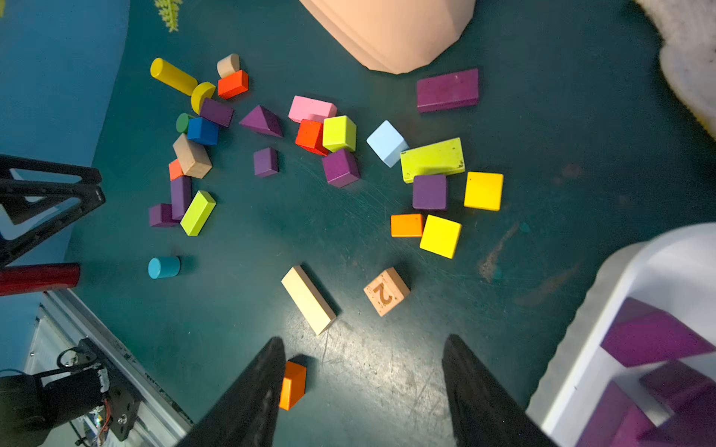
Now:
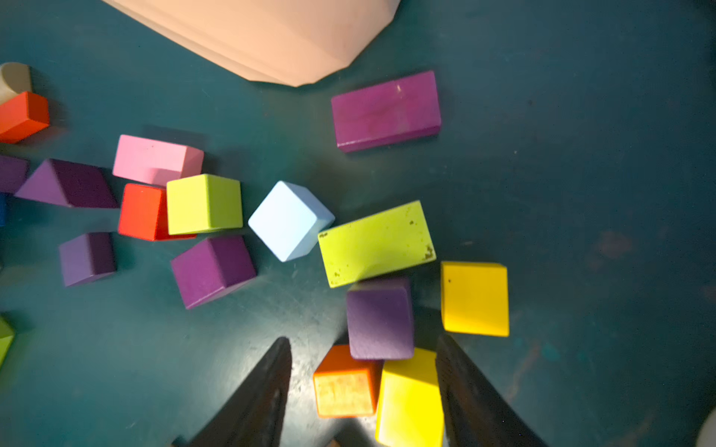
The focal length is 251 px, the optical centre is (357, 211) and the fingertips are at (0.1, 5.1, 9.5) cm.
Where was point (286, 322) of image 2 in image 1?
[374, 204]
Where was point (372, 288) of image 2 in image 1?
[428, 175]
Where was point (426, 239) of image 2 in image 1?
[460, 157]
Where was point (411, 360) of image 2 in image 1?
[443, 210]
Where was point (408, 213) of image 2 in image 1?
[452, 143]
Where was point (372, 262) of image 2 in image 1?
[429, 166]
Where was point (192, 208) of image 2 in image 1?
[336, 132]
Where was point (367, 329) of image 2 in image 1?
[423, 194]
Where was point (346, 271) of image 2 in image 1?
[414, 172]
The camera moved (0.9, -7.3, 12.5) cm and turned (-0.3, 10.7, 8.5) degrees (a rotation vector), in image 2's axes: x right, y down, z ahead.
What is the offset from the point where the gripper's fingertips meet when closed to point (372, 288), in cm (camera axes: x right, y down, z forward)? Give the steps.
Match in image 1: (428, 175)
Lens distortion: small, but non-square pixels can throw off triangulation
Depth ≈ 12.0 cm
Right of the camera ≈ 0.7 cm
Down from the camera ≈ 3.4 cm
From the fingertips = (right, down, depth) - fingertips = (0.7, 3.4, 12.0) - (0.1, 5.1, 9.5) = (0.6, -1.7, 2.5) cm
Between the fingers? no
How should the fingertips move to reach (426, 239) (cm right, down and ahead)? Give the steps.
Match in image 1: (460, 157)
Lens distortion: small, but non-square pixels can throw off triangulation
Depth ≈ 12.7 cm
Right of the camera = (x - centre x) · depth / focal length = (426 - 357) · 12.7 / 251 = 3.5 cm
Down from the camera = (y - centre y) · depth / focal length = (239 - 211) · 12.7 / 251 = 1.4 cm
From the fingertips = (right, down, depth) - fingertips = (3.5, 1.4, 12.7) - (0.1, 5.1, 9.5) = (3.4, -3.7, 3.2) cm
Between the fingers? no
